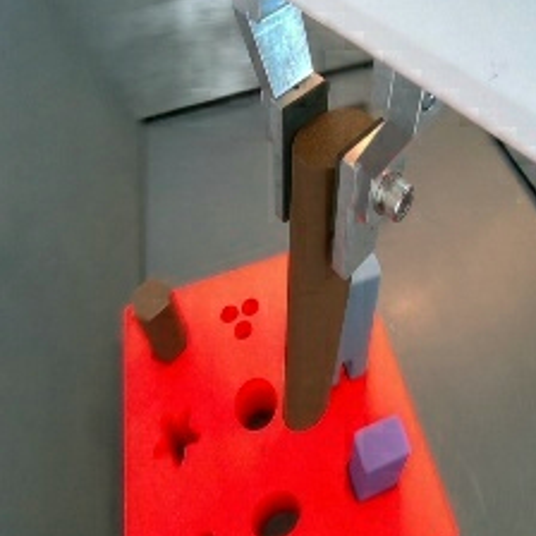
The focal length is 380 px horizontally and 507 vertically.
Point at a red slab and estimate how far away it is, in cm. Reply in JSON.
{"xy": [202, 484], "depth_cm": 28.3}
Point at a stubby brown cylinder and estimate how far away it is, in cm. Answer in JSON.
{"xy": [156, 309], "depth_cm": 29.5}
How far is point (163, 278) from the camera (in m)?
0.440
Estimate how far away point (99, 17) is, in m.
0.552
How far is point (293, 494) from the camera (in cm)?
27.8
